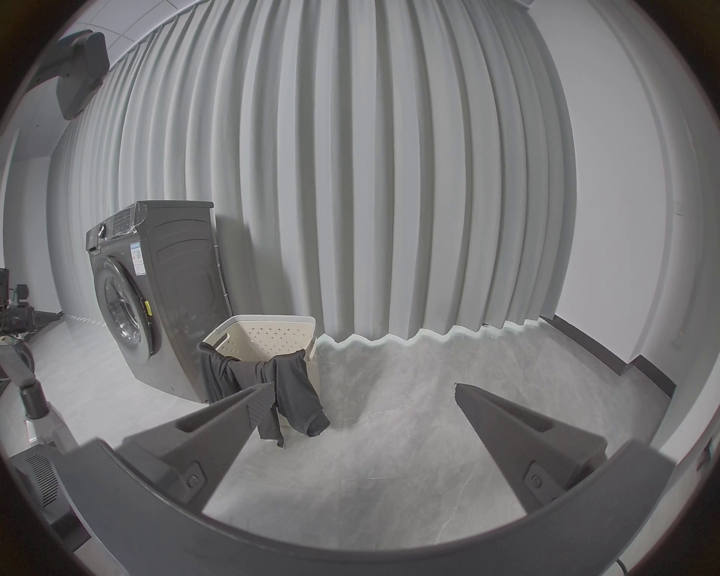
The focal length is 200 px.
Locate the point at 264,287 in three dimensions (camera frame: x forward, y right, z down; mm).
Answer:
(1014, -529, -6)

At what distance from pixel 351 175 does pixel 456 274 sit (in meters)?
0.768

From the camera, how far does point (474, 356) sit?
3.205 feet

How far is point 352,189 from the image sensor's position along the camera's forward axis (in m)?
0.929

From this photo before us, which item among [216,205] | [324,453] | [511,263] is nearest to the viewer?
[324,453]

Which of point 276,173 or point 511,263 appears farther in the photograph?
point 511,263

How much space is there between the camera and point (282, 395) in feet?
1.610

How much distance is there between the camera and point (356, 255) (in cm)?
103.5

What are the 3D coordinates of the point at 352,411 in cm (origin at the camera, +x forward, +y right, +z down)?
(70.7, -3.3, 49.6)

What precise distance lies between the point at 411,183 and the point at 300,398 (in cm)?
100.1

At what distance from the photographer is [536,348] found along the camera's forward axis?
95.3cm

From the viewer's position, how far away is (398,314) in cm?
112.3

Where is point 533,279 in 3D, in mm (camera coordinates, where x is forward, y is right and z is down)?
(1048, 1169, -55)

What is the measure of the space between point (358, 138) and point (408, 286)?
0.817 metres

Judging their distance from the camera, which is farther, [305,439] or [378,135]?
[378,135]

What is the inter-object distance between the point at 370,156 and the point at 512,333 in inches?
56.68

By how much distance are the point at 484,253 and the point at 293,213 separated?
1.068m

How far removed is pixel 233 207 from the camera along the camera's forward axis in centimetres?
90.5

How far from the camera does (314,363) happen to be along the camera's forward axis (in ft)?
2.142

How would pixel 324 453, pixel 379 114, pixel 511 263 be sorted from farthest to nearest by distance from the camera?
pixel 511 263 > pixel 379 114 > pixel 324 453

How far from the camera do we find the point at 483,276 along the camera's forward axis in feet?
3.433

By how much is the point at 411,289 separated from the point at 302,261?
0.593m
